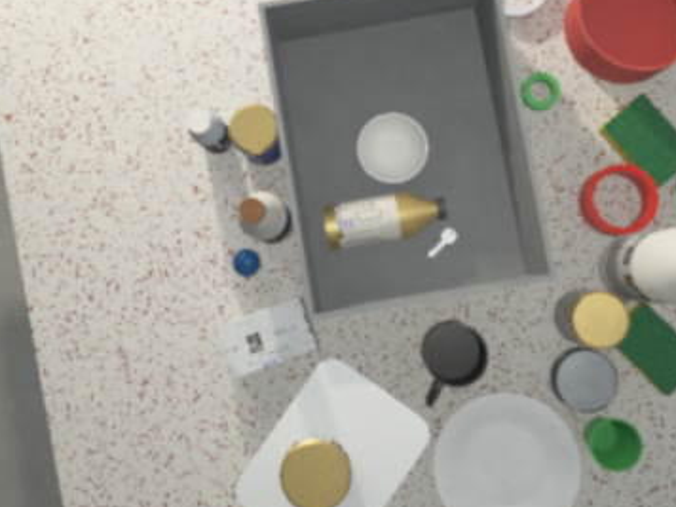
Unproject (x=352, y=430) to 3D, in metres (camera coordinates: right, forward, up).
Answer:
(0.017, 1.096, -0.213)

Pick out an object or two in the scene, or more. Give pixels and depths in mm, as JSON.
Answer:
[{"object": "mug", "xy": [452, 357], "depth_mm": 1232}, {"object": "can", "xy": [591, 318], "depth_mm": 1122}]

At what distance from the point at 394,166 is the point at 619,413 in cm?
45.2

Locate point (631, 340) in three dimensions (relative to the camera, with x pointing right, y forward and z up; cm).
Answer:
(39.0, 120.2, -11.5)

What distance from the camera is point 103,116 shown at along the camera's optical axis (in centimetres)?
126.5

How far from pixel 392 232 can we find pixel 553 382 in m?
0.29

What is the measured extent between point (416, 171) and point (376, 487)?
413 mm

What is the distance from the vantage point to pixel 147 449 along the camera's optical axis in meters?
1.25

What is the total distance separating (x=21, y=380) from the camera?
6.211 feet

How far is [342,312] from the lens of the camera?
3.524 feet

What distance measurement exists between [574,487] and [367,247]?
416 mm

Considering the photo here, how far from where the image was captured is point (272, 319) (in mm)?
1187

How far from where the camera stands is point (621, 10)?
1.24 meters

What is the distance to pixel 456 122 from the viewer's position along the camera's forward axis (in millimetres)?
1243

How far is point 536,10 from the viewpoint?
1245mm
